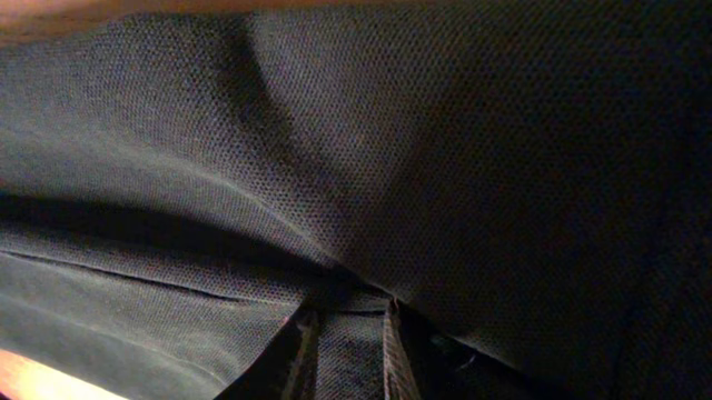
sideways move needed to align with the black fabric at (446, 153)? From here, 0.7 in to the right.
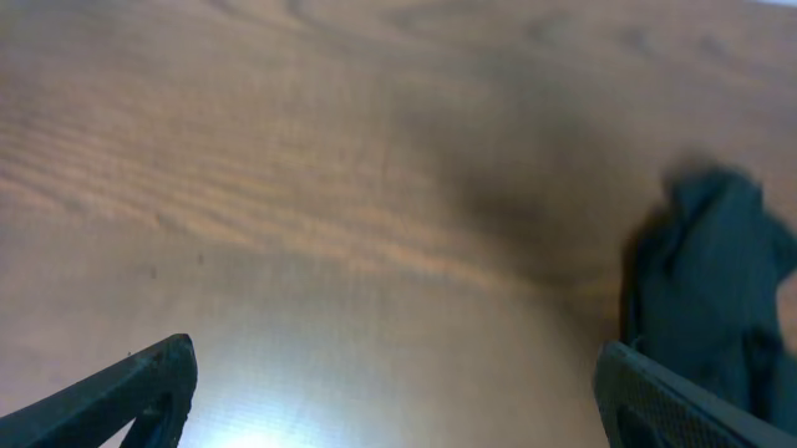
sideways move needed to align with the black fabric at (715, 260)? From here, 9.1 in to the right.
